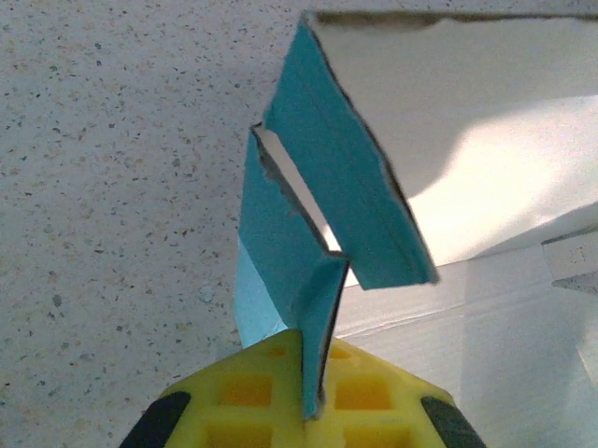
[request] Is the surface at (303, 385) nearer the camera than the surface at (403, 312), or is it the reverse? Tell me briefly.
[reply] Looks like the surface at (303, 385).
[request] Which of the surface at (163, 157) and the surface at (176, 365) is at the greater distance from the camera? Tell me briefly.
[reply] The surface at (163, 157) is further.
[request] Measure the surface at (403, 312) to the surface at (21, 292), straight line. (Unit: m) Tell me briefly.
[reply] ~0.183 meters
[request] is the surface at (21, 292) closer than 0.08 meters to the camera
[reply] No
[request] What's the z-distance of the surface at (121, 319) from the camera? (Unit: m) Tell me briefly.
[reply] The depth is 0.163 meters.
